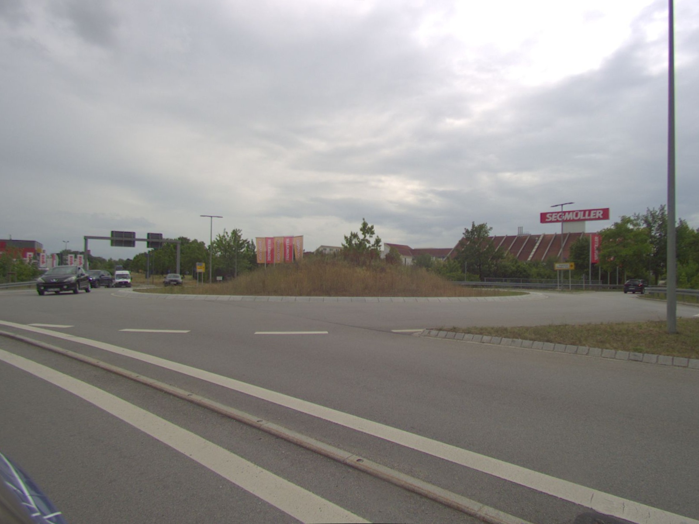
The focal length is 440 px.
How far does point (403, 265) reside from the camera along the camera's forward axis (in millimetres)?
27939

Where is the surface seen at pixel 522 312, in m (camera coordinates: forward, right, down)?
(14.40, 5.77, 1.65)

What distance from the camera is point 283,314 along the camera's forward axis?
41.8 ft

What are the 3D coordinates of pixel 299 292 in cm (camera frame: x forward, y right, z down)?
(2098, -238, 142)

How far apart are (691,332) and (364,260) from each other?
16.9m

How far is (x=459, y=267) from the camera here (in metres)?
54.8

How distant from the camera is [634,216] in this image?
66062 millimetres

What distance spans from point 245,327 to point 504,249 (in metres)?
56.9

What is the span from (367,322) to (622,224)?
6180cm

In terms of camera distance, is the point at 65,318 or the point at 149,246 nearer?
the point at 65,318

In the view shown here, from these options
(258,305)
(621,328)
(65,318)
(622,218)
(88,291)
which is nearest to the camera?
(621,328)

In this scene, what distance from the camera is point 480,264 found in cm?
6059

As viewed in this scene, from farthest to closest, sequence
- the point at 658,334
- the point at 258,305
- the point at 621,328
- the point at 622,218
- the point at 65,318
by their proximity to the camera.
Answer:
the point at 622,218
the point at 258,305
the point at 65,318
the point at 621,328
the point at 658,334

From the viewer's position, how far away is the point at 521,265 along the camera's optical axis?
61256 mm

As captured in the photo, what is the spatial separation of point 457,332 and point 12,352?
8.36 meters

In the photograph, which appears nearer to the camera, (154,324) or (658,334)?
(658,334)

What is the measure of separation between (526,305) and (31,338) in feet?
53.1

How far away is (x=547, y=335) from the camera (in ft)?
28.1

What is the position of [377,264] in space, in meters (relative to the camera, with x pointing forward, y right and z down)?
(25.07, 1.62, 0.16)

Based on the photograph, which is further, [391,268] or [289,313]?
[391,268]

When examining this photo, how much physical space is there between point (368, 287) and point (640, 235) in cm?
5316

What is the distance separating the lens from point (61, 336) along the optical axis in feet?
29.8

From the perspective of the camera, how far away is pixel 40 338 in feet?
28.5
